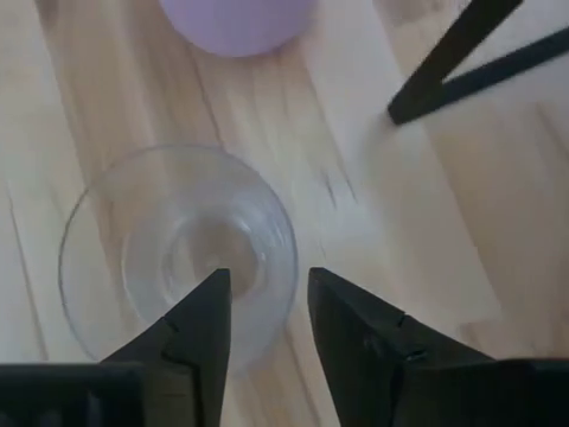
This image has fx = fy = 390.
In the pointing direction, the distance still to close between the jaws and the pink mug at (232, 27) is 0.13 meters.
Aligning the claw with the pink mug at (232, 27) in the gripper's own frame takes 0.01 meters to the left and 0.08 meters up.
